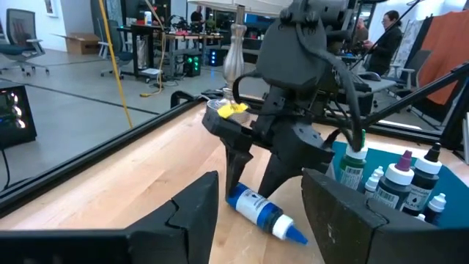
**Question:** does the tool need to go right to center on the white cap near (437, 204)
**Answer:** Yes

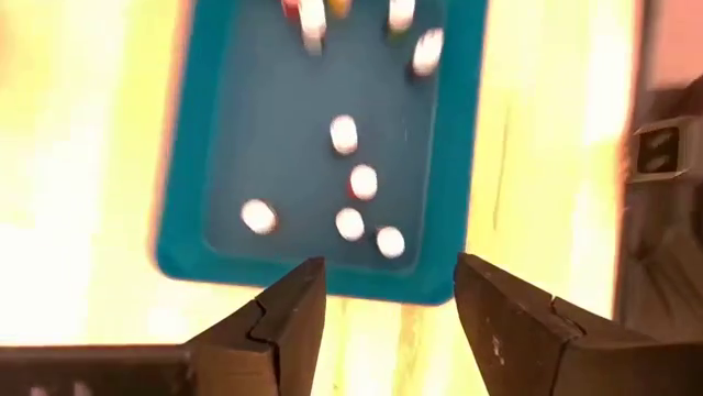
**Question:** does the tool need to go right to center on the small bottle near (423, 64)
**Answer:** Yes

